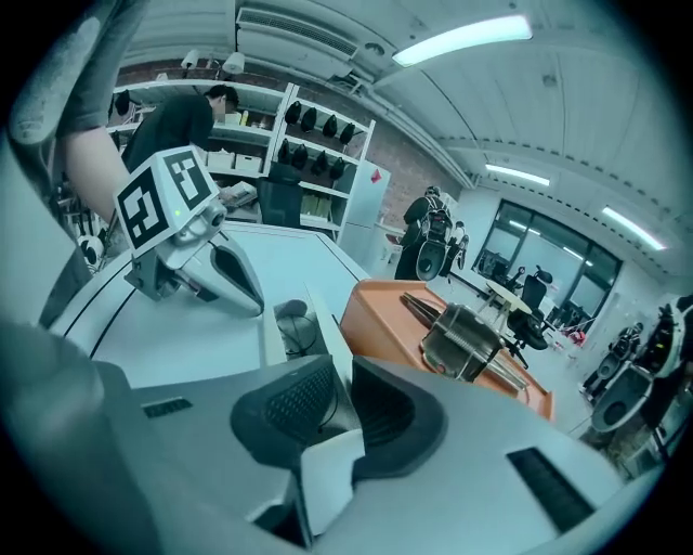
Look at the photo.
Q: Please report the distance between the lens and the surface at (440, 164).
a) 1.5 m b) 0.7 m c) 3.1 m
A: c
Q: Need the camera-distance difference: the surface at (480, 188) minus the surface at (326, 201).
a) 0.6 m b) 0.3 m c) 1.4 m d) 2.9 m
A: c
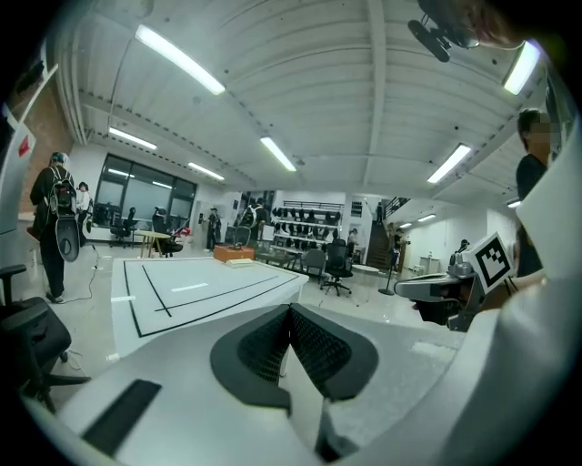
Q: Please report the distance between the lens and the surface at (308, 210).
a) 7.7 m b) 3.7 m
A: b
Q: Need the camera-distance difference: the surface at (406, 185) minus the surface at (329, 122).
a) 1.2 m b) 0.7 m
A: a
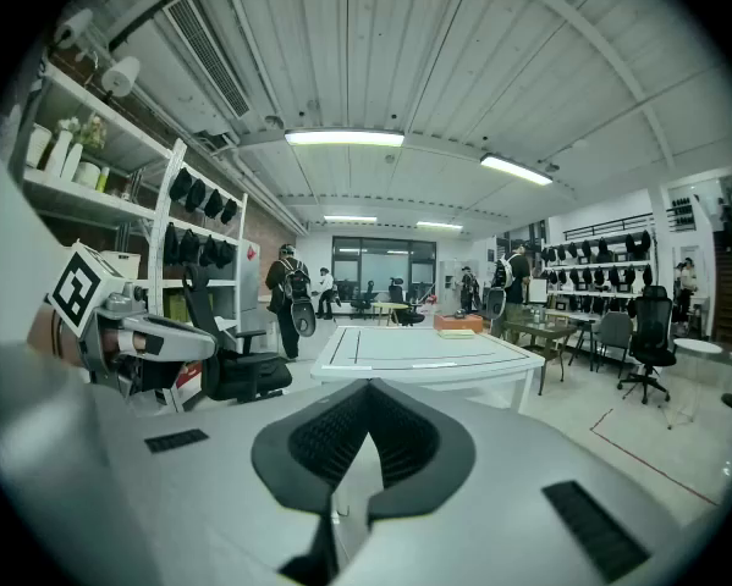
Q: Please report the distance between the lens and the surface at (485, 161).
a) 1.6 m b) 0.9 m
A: a
